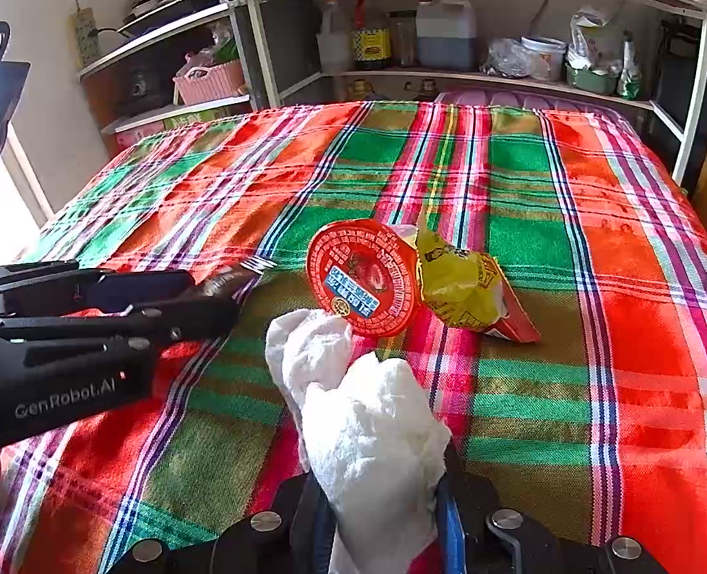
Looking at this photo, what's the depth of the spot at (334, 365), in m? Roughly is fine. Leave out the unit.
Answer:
0.12
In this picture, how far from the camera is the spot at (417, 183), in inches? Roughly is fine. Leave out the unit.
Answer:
10
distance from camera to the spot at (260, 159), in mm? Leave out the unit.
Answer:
305
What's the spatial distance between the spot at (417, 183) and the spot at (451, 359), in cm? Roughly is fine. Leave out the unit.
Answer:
14
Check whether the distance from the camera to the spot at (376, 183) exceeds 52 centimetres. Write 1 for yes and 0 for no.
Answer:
0
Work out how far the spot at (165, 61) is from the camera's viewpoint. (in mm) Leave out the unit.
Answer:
1024
